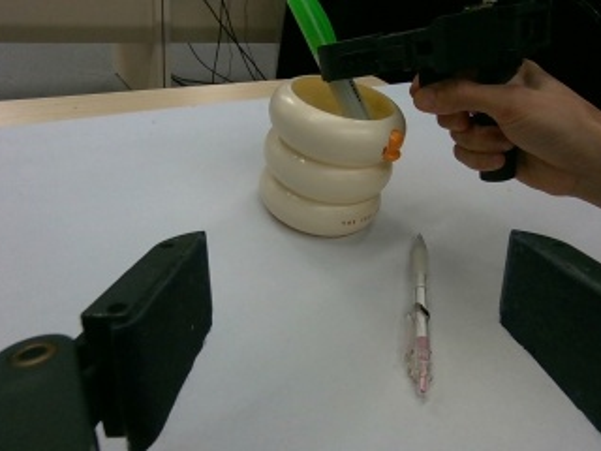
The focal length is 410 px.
**Question:** Which is closer to where the photo was taken from, the pen @ (x=417, y=314) or point (x=438, y=38)? Format: JSON
**Answer:** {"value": "point (x=438, y=38)"}

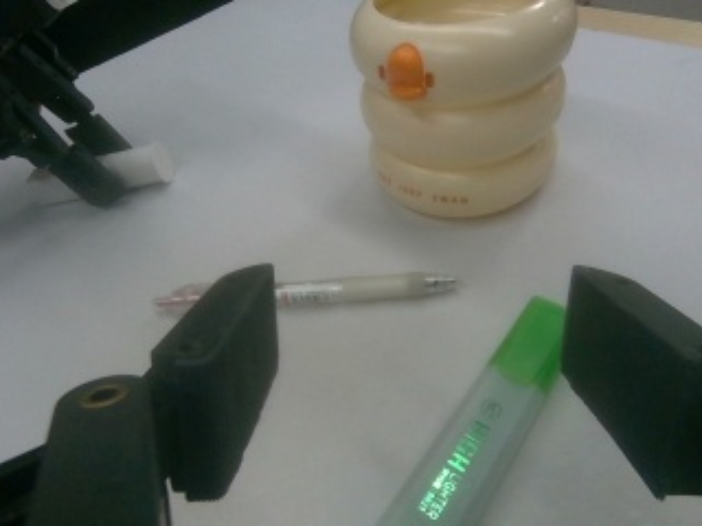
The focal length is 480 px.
**Question:** Which is closer to where the photo was taken from, point (x=369, y=226) or point (x=415, y=461)? Format: JSON
**Answer:** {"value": "point (x=415, y=461)"}

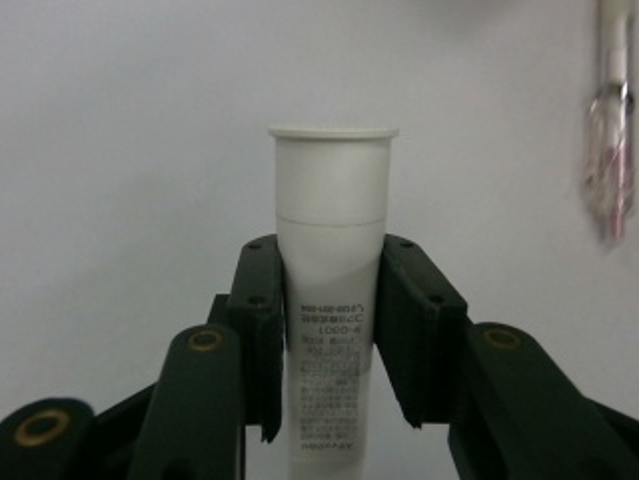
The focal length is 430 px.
**Question:** Which is closer to where the photo was taken from, point (x=292, y=69) or the white tube @ (x=330, y=331)? Format: JSON
**Answer:** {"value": "white tube @ (x=330, y=331)"}

